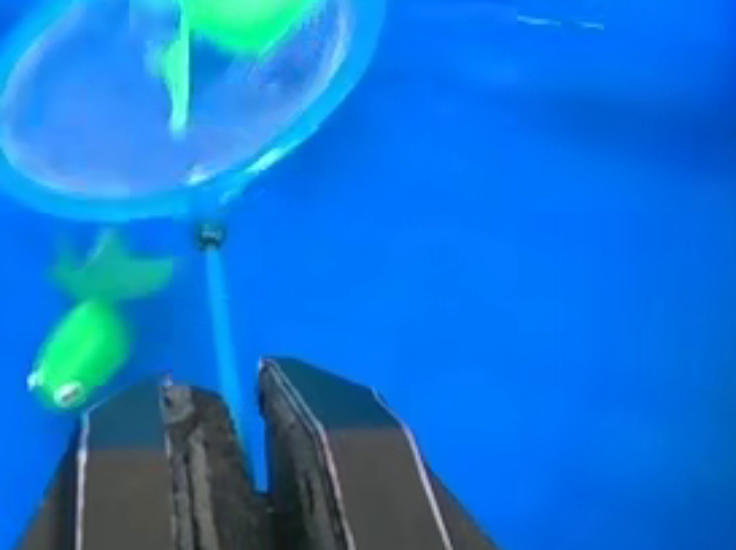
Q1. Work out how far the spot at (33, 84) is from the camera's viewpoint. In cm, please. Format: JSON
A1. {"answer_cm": 18.6}

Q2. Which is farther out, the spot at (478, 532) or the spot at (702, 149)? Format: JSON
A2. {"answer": "spot at (702, 149)"}

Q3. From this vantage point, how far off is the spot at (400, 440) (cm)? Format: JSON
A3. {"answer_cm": 7.5}

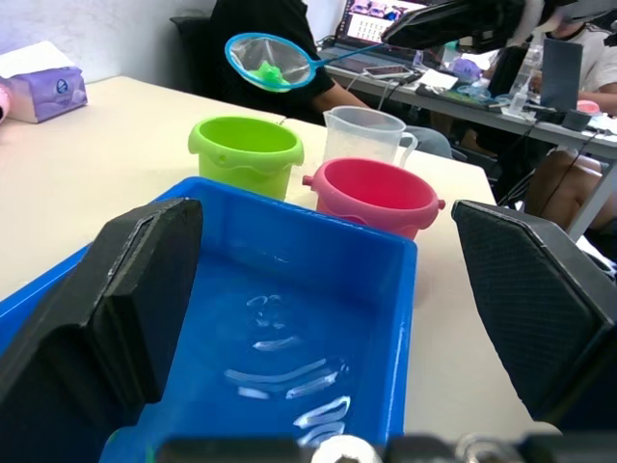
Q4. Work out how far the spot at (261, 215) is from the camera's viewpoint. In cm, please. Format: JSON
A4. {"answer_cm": 30.6}

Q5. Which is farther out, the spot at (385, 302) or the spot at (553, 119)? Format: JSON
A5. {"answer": "spot at (553, 119)"}

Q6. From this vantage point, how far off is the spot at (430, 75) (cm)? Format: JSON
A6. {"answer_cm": 135.8}

